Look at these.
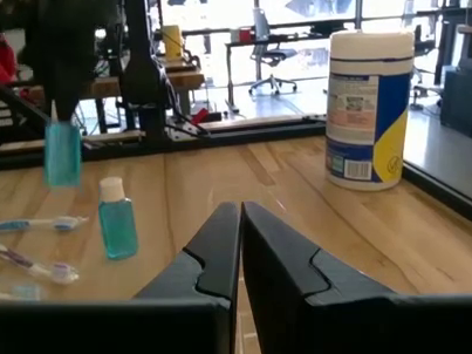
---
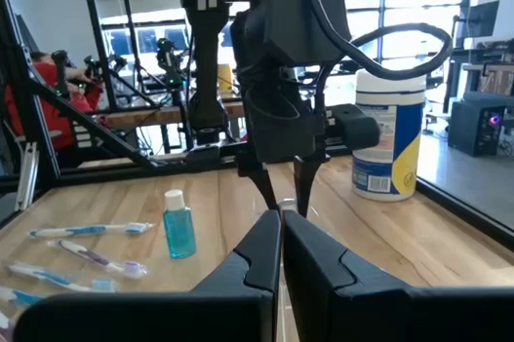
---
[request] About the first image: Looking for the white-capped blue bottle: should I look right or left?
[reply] left
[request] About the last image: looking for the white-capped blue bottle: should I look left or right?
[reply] left
